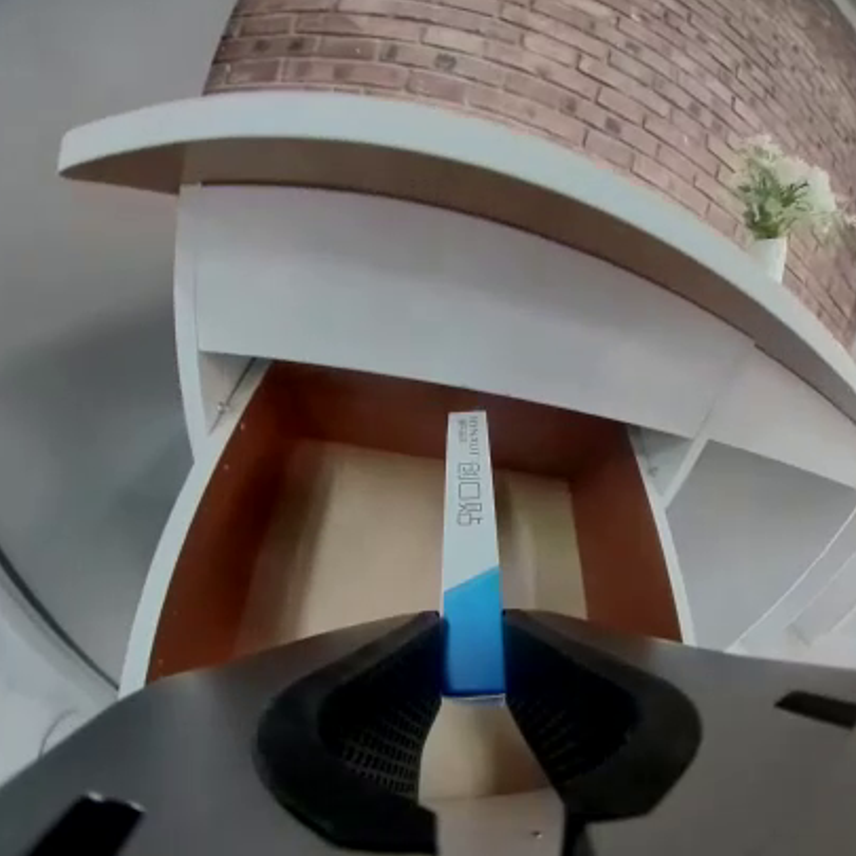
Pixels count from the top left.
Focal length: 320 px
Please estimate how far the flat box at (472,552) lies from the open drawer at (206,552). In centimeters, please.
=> About 14.8 centimeters, straight-line.
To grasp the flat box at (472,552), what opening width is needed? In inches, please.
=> roughly 0.8 inches
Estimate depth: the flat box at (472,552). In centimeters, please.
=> 11.9 centimeters from the camera.
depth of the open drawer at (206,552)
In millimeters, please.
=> Roughly 140 millimeters.
